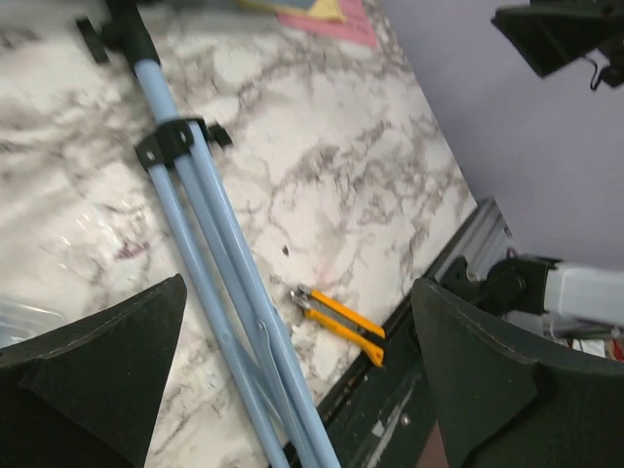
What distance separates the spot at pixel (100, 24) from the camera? 29.4 cm
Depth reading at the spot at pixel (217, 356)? 31.1 cm
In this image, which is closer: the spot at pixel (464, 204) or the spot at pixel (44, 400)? the spot at pixel (44, 400)
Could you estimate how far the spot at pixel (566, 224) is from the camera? 69.1 cm
